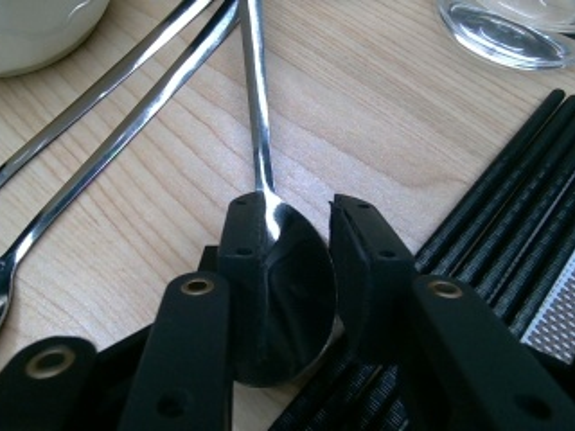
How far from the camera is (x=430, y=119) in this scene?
0.433 ft

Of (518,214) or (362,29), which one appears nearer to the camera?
(518,214)

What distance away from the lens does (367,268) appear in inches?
2.87

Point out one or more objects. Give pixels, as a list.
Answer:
- spoon (283, 288)

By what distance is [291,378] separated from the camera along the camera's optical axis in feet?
0.296

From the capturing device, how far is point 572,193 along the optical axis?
4.62 inches

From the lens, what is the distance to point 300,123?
0.131m

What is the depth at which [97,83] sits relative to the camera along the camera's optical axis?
0.449 feet

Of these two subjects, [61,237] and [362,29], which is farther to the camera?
[362,29]

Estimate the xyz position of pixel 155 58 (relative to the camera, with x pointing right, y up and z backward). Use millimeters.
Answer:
(-49, 58, -142)

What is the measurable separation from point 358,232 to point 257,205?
0.025m

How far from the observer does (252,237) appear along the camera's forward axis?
8.0 centimetres

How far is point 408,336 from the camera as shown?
0.071m

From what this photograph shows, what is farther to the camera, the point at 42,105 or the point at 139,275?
the point at 42,105

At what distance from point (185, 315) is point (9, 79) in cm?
13.2

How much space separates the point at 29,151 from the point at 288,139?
8.6 centimetres

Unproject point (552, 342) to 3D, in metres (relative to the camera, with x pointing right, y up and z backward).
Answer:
(0.069, -0.033, -0.105)

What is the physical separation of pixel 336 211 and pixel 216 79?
0.246 feet
